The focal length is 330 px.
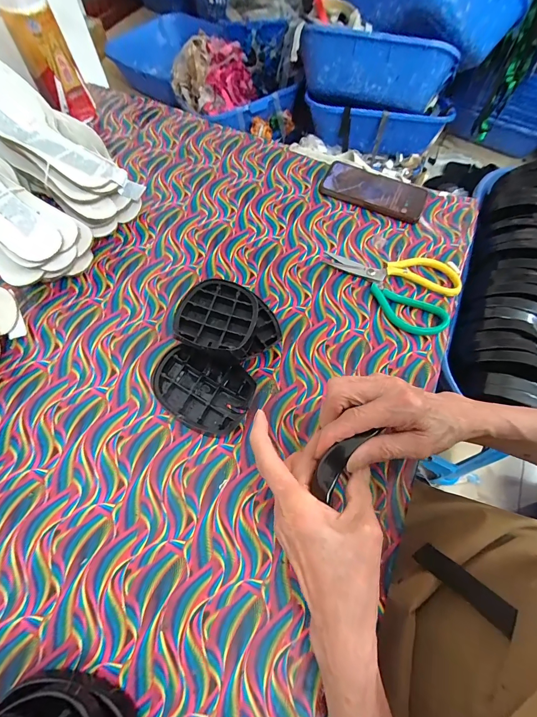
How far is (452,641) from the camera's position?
0.926 ft

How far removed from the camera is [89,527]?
0.315 m

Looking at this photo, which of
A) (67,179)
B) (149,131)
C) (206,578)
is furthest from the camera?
(149,131)

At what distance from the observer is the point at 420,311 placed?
0.428 metres

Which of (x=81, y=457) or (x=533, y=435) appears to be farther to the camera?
(x=81, y=457)

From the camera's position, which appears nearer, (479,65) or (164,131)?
(164,131)

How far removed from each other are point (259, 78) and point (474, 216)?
1.583 m

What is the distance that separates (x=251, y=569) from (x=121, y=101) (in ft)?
2.627

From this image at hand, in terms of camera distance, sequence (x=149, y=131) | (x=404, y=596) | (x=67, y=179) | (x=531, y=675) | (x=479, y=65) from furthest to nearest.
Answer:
1. (x=479, y=65)
2. (x=149, y=131)
3. (x=67, y=179)
4. (x=404, y=596)
5. (x=531, y=675)

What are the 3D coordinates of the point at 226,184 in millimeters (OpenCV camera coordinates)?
(-66, -280, 555)

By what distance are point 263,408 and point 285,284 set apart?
0.182 meters

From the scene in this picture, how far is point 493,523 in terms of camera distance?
36.7 centimetres

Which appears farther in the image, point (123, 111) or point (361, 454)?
point (123, 111)

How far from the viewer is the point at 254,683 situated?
0.253 metres

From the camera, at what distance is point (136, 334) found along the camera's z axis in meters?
0.417

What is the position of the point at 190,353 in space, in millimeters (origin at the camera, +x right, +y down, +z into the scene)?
(-89, -3, 385)

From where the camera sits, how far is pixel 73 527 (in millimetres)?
315

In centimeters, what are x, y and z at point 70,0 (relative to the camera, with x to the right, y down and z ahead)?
(-34.2, -61.8, 63.1)

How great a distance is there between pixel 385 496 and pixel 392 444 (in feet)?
0.341

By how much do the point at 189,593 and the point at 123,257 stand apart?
1.389 feet

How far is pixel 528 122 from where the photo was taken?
5.895ft

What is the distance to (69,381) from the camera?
39.1 cm

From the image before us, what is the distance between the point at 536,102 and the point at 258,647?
2.549m
